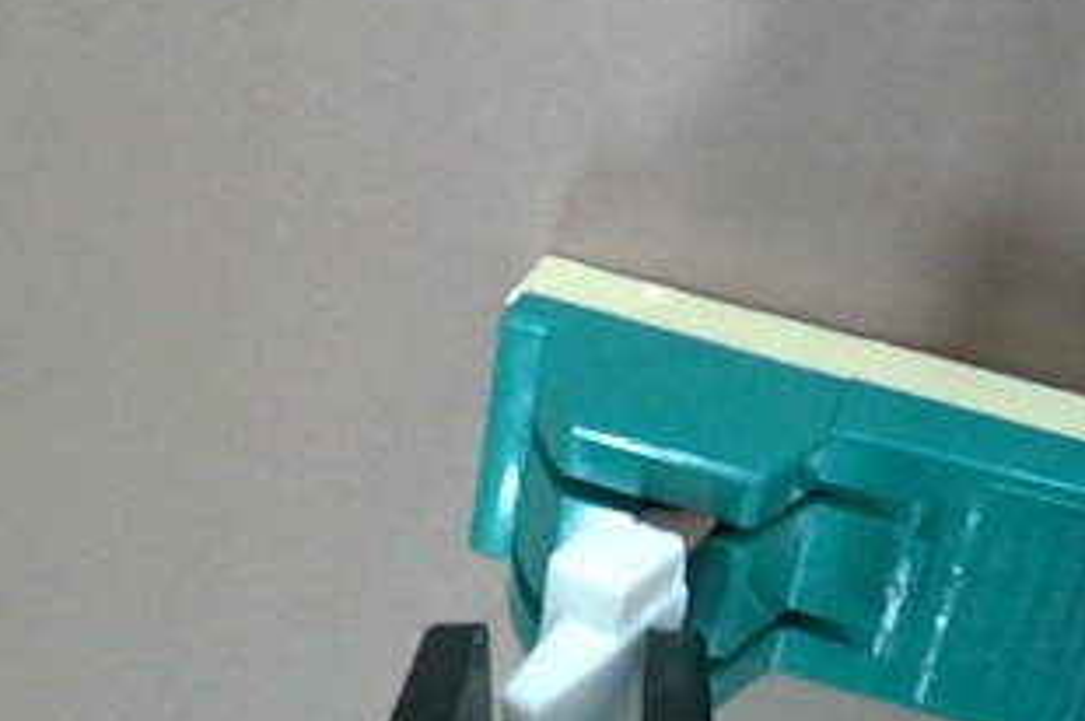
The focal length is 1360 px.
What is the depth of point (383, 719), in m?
0.251
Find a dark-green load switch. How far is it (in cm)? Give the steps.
Position in the image: (946, 540)
Endpoints: (860, 691), (946, 363)
Apparent size = sqrt((946 - 860)**2 + (691 - 363)**2) = 339 px
Actual size ~ 4.8 cm
Distance from the camera = focal length * actual size / apparent size = 1360 * 4.8 / 339 = 19.3 cm
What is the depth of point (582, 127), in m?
0.209
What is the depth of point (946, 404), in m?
0.191
